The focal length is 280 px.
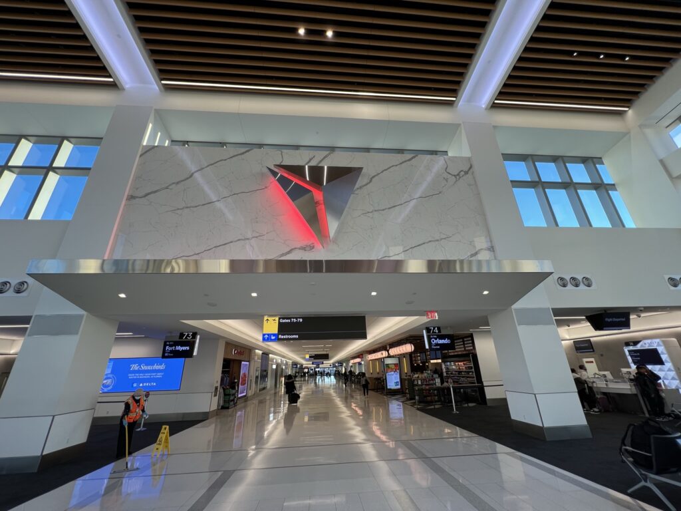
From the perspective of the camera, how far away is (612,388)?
999 cm

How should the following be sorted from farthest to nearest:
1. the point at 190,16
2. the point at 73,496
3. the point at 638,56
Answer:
the point at 638,56, the point at 190,16, the point at 73,496

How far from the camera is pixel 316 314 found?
25.7 ft

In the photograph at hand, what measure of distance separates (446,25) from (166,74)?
8259mm

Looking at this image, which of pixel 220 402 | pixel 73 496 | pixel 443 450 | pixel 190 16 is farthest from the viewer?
pixel 220 402

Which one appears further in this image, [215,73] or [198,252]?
[215,73]

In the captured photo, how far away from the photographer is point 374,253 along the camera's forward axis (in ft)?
22.7

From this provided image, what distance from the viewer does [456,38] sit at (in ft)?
25.4

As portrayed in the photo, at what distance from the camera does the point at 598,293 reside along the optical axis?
7.99 m

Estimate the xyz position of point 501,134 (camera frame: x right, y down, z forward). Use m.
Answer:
(5.77, -4.36, 10.01)

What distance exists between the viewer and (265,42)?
766cm

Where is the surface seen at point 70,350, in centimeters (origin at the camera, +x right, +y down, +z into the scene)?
(-584, 205, 604)

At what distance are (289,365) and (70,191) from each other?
35.5 m

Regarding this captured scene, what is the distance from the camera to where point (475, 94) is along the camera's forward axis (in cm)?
948

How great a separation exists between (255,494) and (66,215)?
9.09 meters

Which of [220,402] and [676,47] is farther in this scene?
[220,402]

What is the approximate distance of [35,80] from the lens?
8461mm

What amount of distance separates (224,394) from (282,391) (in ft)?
33.6

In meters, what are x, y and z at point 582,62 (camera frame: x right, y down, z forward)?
(7.39, -5.87, 8.50)

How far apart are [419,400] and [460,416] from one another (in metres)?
4.82

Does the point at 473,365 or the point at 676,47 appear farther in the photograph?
the point at 473,365

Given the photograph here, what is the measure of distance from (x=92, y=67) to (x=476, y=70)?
11.6 meters

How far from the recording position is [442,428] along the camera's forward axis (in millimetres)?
8070
